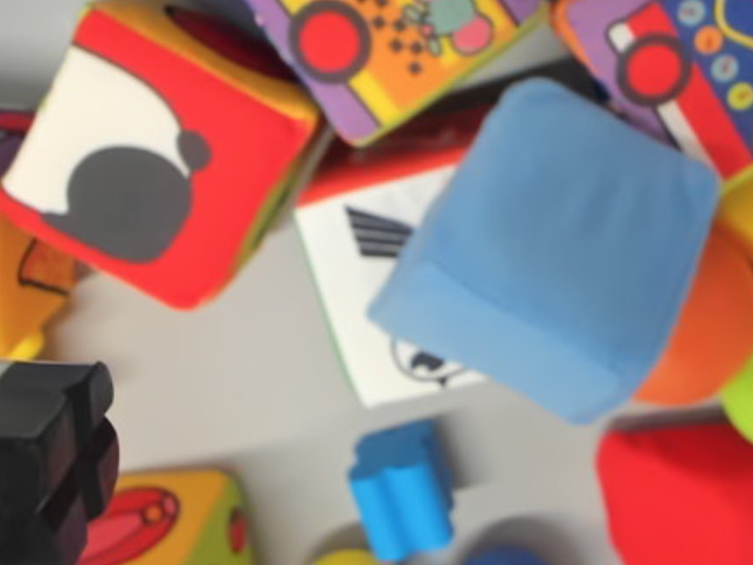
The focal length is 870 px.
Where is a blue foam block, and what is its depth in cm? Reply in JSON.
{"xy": [546, 273], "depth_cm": 24.4}
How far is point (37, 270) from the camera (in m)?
0.330
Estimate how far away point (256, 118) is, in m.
0.277
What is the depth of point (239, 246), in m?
0.288
